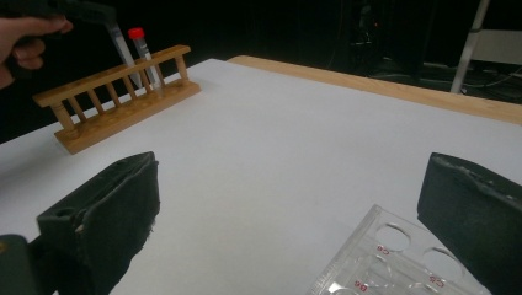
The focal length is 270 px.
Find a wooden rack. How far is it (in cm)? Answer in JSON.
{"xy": [81, 134], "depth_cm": 39.9}
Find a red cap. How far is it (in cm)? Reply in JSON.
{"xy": [137, 33], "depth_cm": 40.1}
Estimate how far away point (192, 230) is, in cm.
25.1
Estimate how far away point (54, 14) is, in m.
0.312
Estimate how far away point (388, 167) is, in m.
0.286
